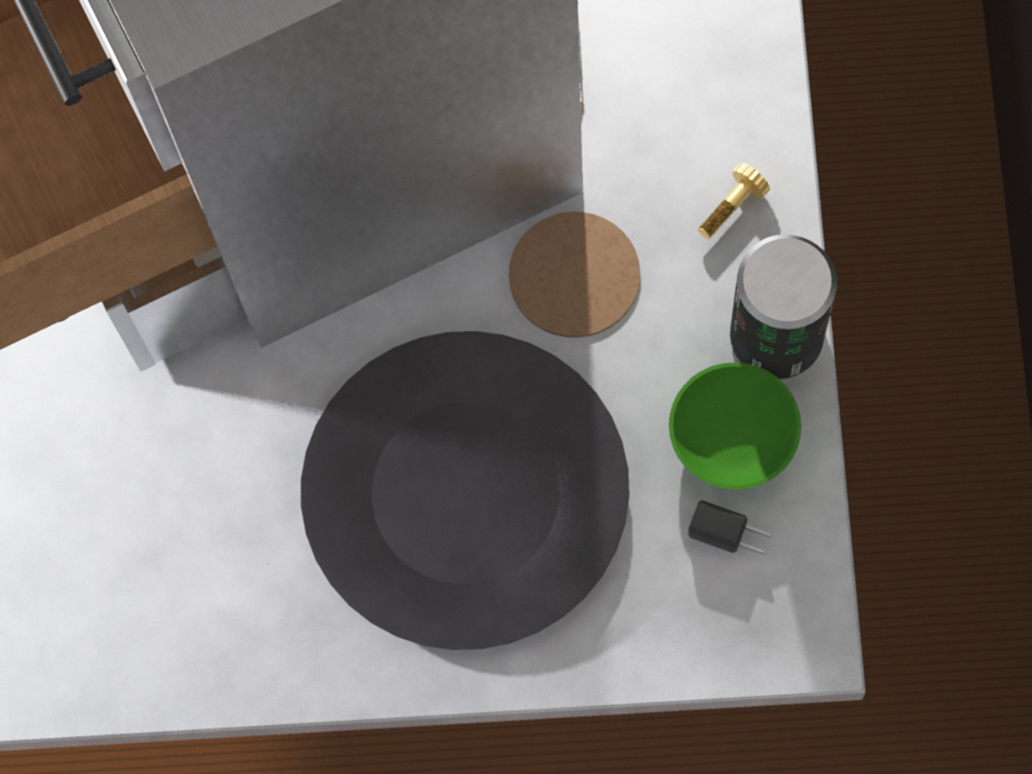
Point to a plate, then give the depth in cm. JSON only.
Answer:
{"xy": [464, 490], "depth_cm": 186.0}

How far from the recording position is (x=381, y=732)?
262.8 cm

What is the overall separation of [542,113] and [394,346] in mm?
232

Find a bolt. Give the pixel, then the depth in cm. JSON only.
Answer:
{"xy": [735, 198], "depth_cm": 189.9}

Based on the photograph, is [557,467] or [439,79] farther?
[557,467]

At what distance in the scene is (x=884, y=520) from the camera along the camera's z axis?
267.2 centimetres

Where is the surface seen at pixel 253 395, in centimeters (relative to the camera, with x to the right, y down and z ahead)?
(-18.5, 0.6, 189.0)

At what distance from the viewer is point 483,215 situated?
187.2 centimetres

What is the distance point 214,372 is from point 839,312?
1.003m

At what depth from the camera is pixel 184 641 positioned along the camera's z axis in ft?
6.038

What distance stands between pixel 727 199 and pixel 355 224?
28.6 cm

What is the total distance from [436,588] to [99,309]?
31.9 centimetres

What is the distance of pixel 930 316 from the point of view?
2.732m

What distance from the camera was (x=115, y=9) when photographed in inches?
57.94

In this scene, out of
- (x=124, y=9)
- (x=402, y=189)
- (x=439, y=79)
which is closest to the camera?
(x=124, y=9)

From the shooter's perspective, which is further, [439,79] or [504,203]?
[504,203]

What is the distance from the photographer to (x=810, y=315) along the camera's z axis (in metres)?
1.764

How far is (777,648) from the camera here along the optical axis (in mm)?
1825

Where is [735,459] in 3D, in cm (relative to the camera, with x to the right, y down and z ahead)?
(15.2, 5.0, 186.0)
